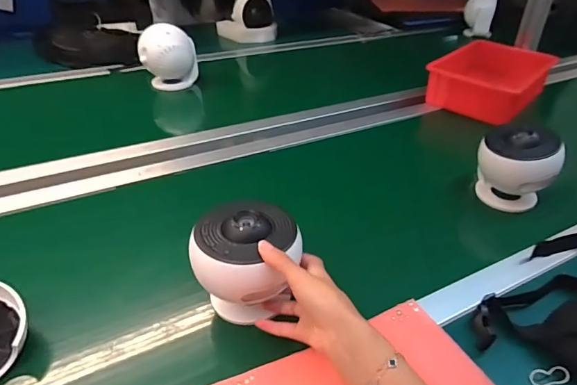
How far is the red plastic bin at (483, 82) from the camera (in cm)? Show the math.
Edge pixels: (426, 66), (541, 91)
True size ≈ 28.6 cm
Size in the image = √((541 − 426)² + (91 − 66)²) = 118 px
Focal length ≈ 420 px
Distance from the camera = focal length × true size / size in the image = 420 × 28.6 / 118 = 101.8 cm
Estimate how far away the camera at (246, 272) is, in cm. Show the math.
Edge pixels: (245, 200), (245, 325)
True size ≈ 13.5 cm
Size in the image = 325 − 200 = 125 px
Distance from the camera = focal length × true size / size in the image = 420 × 13.5 / 125 = 45.4 cm
